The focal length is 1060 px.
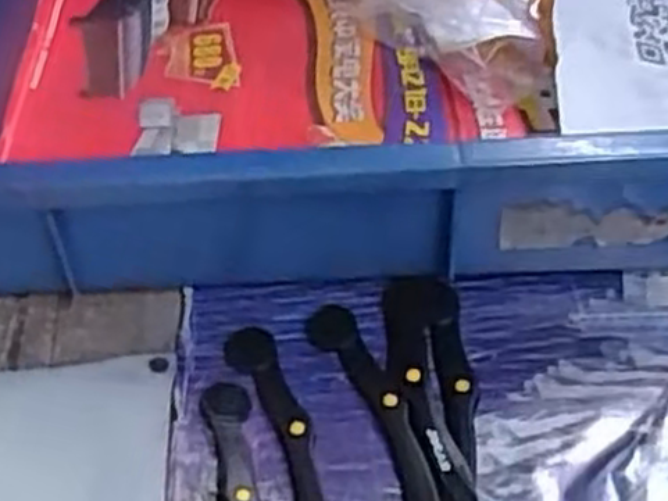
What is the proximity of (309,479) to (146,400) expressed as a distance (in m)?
0.065

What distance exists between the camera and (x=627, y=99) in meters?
0.474

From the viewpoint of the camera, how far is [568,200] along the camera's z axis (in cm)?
38.9

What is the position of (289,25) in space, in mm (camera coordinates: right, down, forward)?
(-23, -119, 552)

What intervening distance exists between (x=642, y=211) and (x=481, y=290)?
0.071m

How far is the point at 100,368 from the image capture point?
39.3 centimetres

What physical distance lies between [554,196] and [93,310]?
0.187 meters

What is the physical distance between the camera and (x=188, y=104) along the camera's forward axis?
1.658ft

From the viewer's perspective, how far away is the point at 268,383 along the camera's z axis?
39.4 cm

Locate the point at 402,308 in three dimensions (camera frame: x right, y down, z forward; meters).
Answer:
(0.027, 0.023, 0.423)

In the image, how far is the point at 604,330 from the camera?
0.412m

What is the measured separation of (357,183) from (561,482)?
12.4 cm

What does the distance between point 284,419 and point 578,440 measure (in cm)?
10.5

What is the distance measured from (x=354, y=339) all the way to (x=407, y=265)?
0.037 m

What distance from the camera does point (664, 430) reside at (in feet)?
1.247

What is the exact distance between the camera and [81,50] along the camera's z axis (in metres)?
0.541

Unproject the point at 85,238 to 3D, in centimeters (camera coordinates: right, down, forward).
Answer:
(-9.3, -0.5, 39.5)

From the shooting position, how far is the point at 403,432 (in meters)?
0.377
